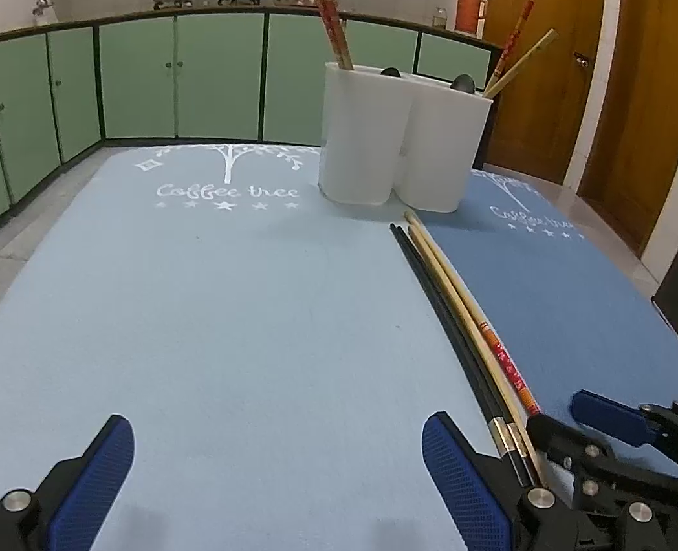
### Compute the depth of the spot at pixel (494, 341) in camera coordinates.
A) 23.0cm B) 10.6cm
A

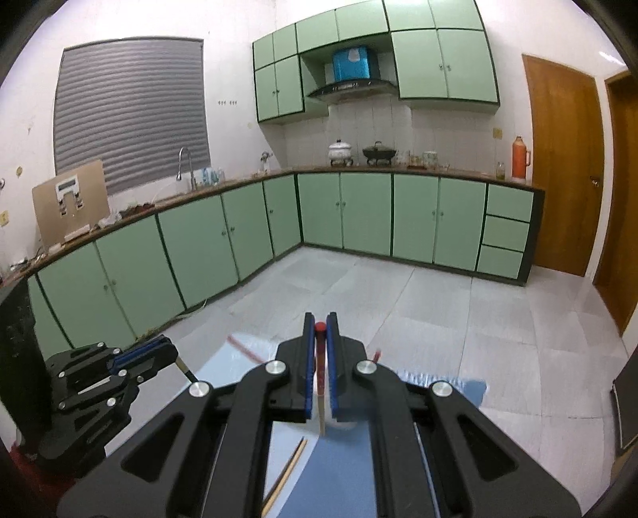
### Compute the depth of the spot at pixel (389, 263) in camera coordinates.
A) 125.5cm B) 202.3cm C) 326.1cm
B

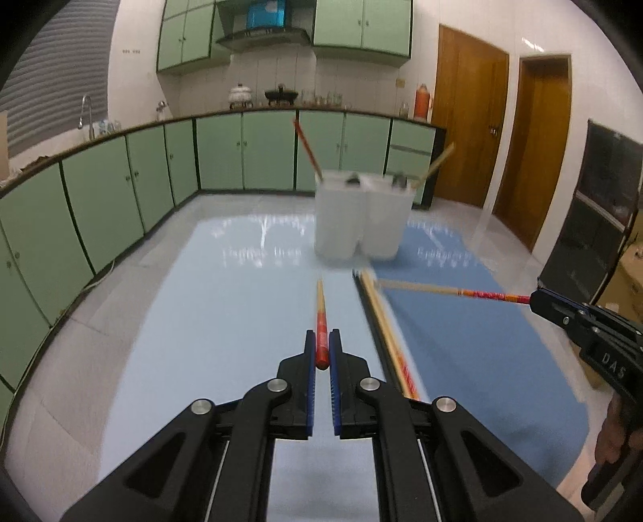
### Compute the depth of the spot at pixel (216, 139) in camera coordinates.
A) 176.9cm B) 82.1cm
A

